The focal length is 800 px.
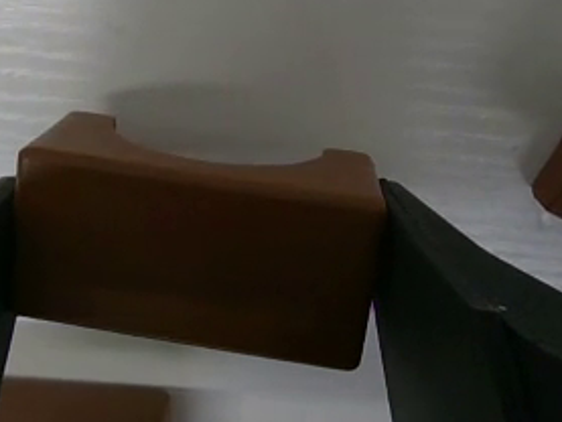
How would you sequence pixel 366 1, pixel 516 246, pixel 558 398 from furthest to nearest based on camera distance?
1. pixel 516 246
2. pixel 366 1
3. pixel 558 398

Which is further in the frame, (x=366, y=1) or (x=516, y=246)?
(x=516, y=246)

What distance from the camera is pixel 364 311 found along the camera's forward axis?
0.133m

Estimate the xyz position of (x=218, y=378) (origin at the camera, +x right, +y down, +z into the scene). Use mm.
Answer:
(-15, 38, 189)

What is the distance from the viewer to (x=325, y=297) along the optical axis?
13.1 centimetres

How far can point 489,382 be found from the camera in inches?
3.28

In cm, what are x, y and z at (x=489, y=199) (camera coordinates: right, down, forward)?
(4.4, -0.3, 17.1)

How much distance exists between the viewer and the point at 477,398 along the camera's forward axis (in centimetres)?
8.8

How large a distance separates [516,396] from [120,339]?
124 mm

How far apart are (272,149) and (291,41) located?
0.076 ft

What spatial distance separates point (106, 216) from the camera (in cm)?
12.7

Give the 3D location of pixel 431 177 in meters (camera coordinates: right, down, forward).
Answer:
(0.031, -0.007, 0.169)

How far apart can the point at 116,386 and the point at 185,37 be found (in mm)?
84

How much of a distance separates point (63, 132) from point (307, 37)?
5.2cm

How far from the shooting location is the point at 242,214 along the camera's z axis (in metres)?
0.126

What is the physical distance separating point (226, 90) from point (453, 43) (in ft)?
0.152

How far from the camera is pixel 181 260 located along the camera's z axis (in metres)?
0.129

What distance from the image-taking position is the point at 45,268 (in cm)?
13.1

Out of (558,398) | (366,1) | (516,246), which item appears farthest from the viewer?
(516,246)

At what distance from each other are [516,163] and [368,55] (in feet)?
0.127

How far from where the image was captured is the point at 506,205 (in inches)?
6.77

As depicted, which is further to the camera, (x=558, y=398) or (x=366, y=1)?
(x=366, y=1)
